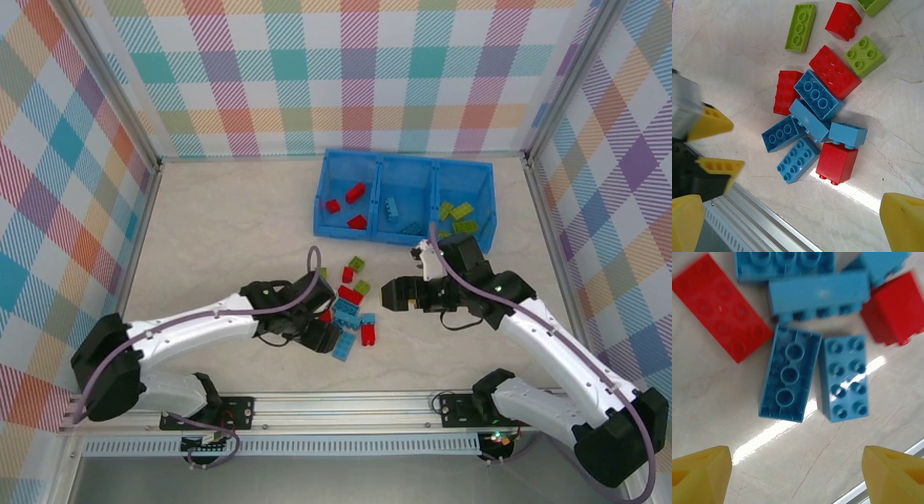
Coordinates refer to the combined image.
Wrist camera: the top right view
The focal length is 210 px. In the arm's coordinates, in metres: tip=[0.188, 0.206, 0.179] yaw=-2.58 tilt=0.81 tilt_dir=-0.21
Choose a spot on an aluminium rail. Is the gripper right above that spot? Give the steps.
Aluminium rail: at (758, 220)
Where the gripper would land: (882, 165)
Gap right in the image ≈ -0.204 m
Gap up in the image ≈ -0.107 m
Image right, in the arm's axes = (cos(yaw), sin(yaw)) = (cos(-2.58), sin(-2.58)) = (-0.846, -0.533)
Image up, in the arm's axes = (-sin(yaw), cos(yaw)) = (0.533, -0.846)
Move = gap right × image right + gap up × image up = -0.204 × (-0.846, -0.533) + (-0.107) × (0.533, -0.846) = (0.116, 0.199) m
New position = tip + move = (0.188, 0.206) + (0.116, 0.199) = (0.304, 0.405) m
Length of the move = √(0.116² + 0.199²) = 0.230 m
Lined up (within 0.02 m)? 0.230 ≥ 0.02, so no
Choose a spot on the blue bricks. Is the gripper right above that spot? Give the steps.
Blue bricks: at (798, 160)
Where the gripper would land: (882, 165)
Gap right in the image ≈ -0.102 m
Gap up in the image ≈ 0.003 m
Image right, in the arm's axes = (cos(yaw), sin(yaw)) = (cos(-2.58), sin(-2.58)) = (-0.846, -0.533)
Image up, in the arm's axes = (-sin(yaw), cos(yaw)) = (0.533, -0.846)
Move = gap right × image right + gap up × image up = -0.102 × (-0.846, -0.533) + 0.003 × (0.533, -0.846) = (0.088, 0.052) m
New position = tip + move = (0.188, 0.206) + (0.088, 0.052) = (0.276, 0.258) m
Length of the move = √(0.088² + 0.052²) = 0.102 m
Lined up (within 0.02 m)? 0.102 ≥ 0.02, so no
